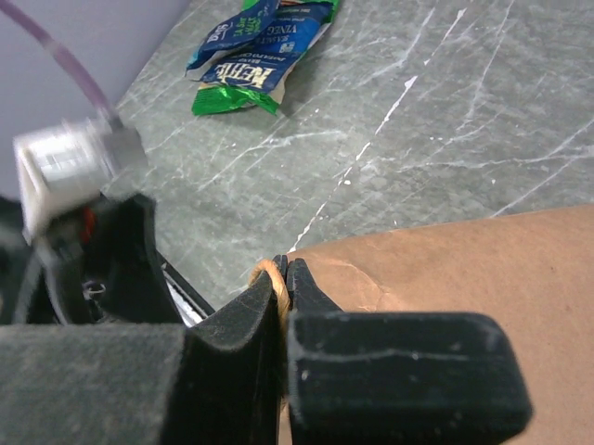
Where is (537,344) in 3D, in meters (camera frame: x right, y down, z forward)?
(0.234, 0.125, 0.361)

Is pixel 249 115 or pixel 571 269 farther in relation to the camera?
pixel 249 115

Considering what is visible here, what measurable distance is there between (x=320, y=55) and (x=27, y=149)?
47.4cm

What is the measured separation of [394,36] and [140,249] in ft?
1.52

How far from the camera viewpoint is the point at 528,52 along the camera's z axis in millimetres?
451

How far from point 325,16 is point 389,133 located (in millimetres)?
227

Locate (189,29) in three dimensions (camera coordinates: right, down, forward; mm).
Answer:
(-222, -371, 703)

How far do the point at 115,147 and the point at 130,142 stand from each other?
0.038 ft

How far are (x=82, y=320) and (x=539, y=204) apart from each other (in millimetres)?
442

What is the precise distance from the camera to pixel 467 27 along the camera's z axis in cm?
49.0

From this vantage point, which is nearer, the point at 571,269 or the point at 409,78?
the point at 571,269

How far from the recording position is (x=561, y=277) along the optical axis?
373mm

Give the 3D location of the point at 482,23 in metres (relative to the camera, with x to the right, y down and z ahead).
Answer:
(0.239, -0.264, 0.484)

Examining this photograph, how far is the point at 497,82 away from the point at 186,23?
58.2 cm

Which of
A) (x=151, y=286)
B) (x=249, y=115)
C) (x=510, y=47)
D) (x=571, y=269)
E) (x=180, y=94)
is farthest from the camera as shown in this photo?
(x=180, y=94)

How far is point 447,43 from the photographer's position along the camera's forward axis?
0.49m

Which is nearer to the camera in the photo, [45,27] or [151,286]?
[151,286]

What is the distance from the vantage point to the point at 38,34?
60.1 centimetres

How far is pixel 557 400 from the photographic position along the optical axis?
1.104 ft

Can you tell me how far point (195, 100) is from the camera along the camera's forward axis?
605 mm

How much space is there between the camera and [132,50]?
72.0cm

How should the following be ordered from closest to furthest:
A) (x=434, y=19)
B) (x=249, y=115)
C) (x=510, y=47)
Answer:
(x=510, y=47) < (x=434, y=19) < (x=249, y=115)

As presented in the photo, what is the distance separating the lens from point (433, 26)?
1.672 ft
